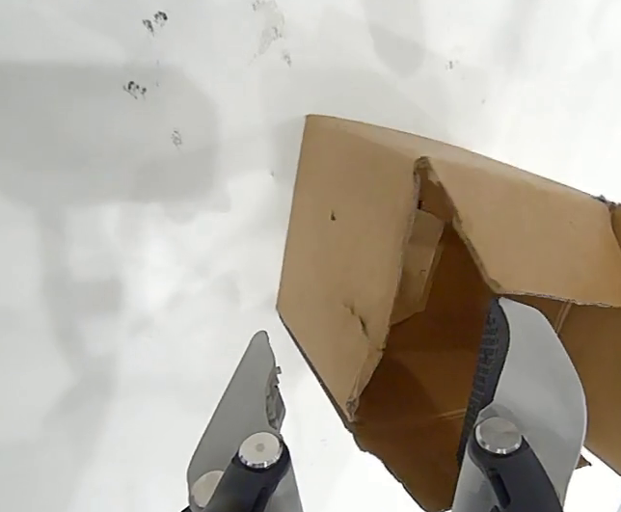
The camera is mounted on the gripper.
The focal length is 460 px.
What's the 3D distance pixel (321, 256) to pixel (76, 399), in millimetres? 117 millimetres.
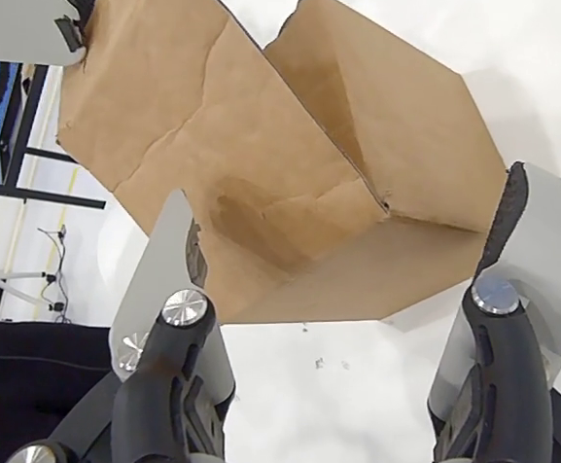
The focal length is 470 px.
What's the 3D distance pixel (48, 355) to pixel (253, 360), in millimetres? 596 millimetres.
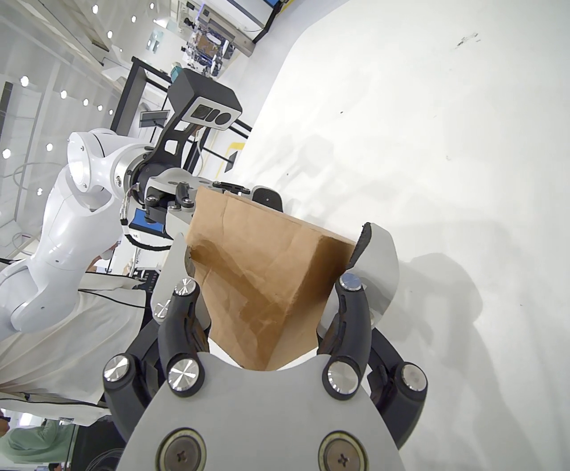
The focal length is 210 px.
What's the 3D distance pixel (325, 443) to pixel (482, 369), in millimetres? 95 millimetres.
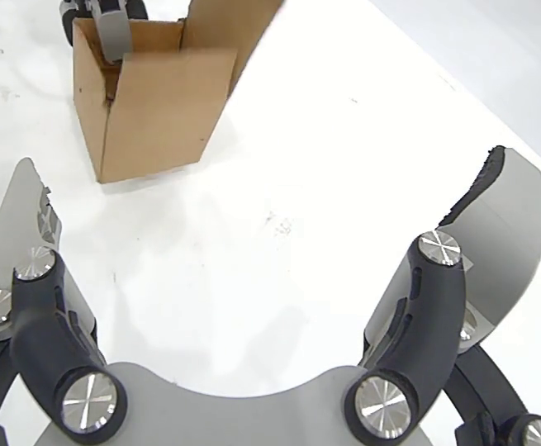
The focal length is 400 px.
What's the 3D distance pixel (282, 190) to pixel (505, 111), in millimetres? 1536 millimetres.
